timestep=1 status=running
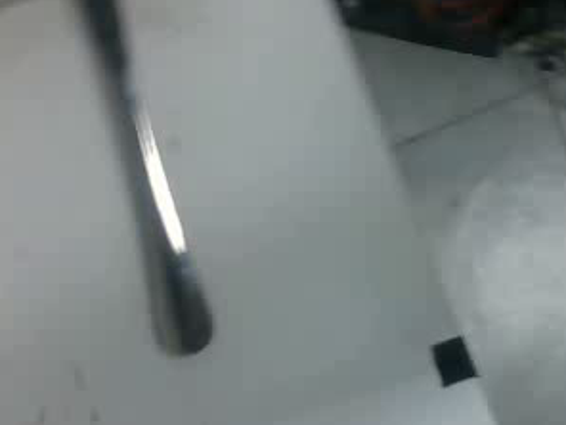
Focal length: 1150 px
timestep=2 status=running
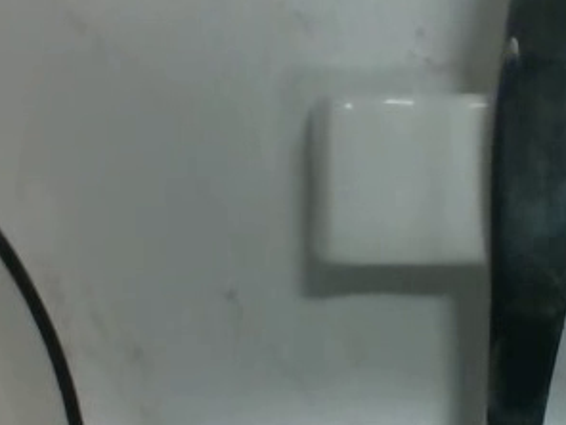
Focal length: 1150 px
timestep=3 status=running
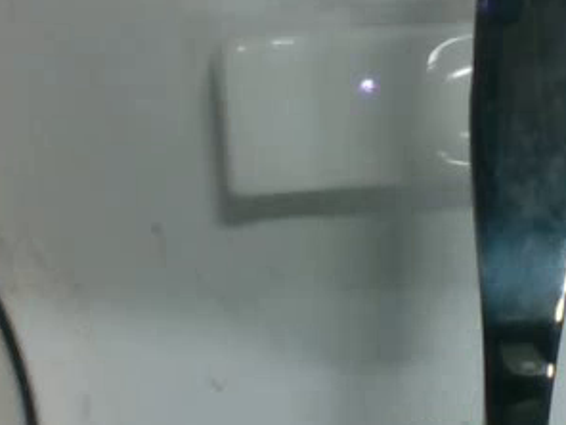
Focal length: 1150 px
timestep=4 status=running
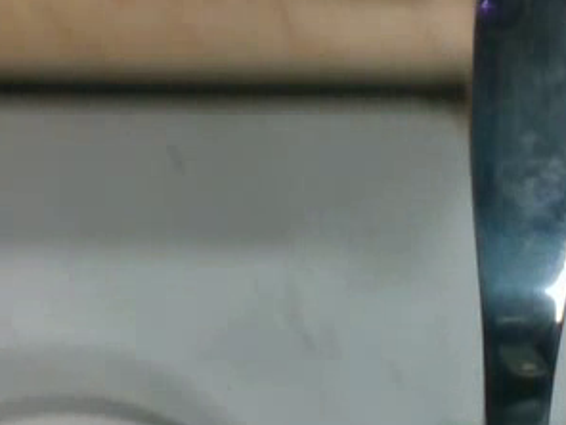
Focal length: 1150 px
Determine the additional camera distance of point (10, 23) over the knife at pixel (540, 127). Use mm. 148 millimeters
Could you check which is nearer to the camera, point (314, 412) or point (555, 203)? Point (555, 203)
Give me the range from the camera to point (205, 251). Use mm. 408 millimeters
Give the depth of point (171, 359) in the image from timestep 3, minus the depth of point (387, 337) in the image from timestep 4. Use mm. -157 millimeters
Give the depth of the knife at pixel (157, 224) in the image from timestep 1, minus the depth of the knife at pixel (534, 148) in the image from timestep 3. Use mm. 253 millimeters
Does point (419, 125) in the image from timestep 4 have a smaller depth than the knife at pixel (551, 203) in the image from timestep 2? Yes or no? No
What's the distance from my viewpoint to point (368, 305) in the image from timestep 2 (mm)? 220 millimeters
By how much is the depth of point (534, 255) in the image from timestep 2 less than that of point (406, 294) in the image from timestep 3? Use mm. 42 millimeters
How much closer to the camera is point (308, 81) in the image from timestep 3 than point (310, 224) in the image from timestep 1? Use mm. 195 millimeters
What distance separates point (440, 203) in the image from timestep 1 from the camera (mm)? 1028 millimeters
